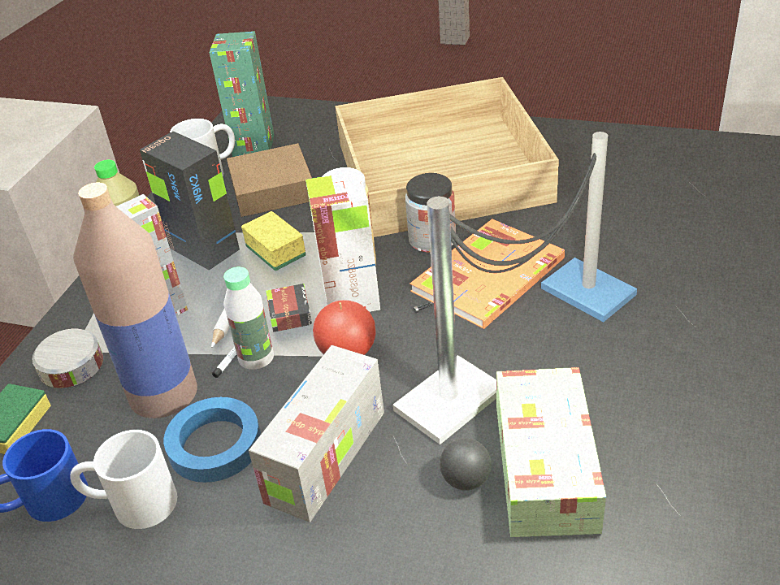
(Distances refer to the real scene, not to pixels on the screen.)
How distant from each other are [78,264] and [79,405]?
248 mm

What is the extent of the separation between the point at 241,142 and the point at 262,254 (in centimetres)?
31.3

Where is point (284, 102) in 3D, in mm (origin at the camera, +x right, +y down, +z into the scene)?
(-201, -362, 1742)

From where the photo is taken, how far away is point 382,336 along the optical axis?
1217 mm

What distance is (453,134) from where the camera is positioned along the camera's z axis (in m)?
1.596

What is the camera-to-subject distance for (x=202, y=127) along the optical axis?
60.45 inches

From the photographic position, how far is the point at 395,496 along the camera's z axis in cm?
101.6

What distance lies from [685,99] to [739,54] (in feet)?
4.579

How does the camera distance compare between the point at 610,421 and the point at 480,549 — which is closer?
the point at 480,549

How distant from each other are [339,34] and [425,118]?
93.09 inches

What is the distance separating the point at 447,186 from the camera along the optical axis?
4.257 ft

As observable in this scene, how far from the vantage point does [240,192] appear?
56.53 inches

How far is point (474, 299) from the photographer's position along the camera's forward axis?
123.8 centimetres

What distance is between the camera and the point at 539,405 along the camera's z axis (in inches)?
40.02

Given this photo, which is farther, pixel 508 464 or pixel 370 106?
pixel 370 106

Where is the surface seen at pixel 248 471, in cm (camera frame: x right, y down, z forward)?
(-16.5, 20.8, 106.0)

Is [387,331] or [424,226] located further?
[424,226]
